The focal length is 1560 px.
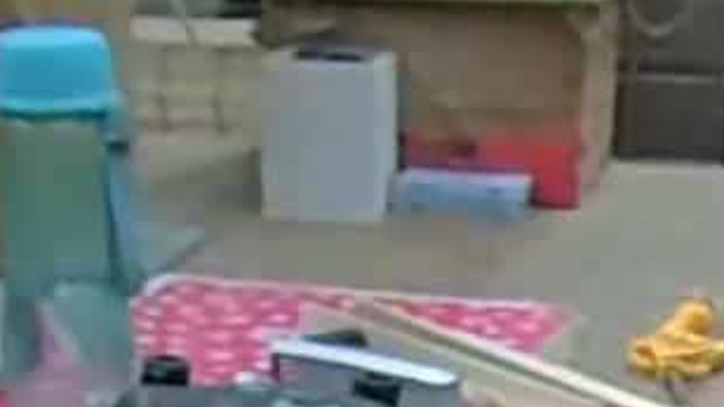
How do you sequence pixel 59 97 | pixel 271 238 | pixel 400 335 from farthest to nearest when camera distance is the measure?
pixel 271 238
pixel 400 335
pixel 59 97

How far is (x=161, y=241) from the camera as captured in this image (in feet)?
4.362

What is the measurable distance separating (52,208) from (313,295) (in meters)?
0.307

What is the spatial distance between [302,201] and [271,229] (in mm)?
103

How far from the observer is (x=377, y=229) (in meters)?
1.461

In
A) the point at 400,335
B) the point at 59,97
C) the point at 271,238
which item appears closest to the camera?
the point at 59,97

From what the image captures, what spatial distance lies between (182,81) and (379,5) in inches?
46.48

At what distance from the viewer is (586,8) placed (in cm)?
145.6

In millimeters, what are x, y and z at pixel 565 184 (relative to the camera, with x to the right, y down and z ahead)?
(203, -19, 1562)

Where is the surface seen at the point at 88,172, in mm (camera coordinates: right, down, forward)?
(-154, -17, 886)

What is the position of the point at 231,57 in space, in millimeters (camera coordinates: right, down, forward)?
(-221, -247, 2679)

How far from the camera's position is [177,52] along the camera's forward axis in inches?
100.10

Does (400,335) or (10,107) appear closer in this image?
(10,107)

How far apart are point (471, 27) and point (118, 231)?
63.0 centimetres

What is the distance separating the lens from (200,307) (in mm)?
1191

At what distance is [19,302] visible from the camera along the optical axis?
92.1 centimetres

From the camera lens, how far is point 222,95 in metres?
2.706

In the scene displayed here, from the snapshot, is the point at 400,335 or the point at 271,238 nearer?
the point at 400,335

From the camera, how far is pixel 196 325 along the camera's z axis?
114.9cm

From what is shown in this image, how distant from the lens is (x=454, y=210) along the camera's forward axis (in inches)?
57.52

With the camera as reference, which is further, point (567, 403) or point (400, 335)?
point (400, 335)

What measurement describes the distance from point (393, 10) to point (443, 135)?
0.134 m

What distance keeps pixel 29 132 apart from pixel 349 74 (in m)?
0.626
